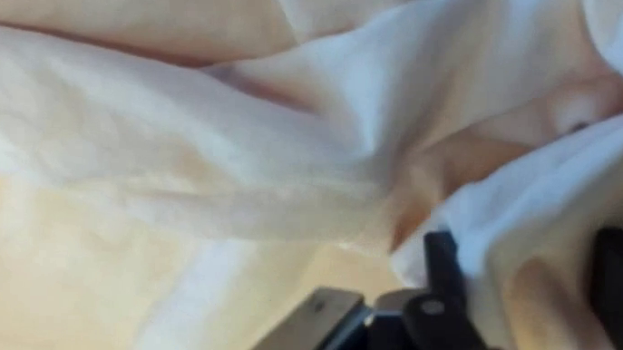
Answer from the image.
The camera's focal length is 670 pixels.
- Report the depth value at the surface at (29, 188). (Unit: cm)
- 21.9 centimeters
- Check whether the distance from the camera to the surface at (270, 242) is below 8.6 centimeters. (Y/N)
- N
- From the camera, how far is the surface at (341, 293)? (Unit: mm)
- 131 millimeters
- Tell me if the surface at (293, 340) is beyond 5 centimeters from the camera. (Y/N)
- Y
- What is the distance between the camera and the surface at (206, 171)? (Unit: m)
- 0.189 meters
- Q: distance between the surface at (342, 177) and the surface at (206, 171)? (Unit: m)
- 0.038 meters
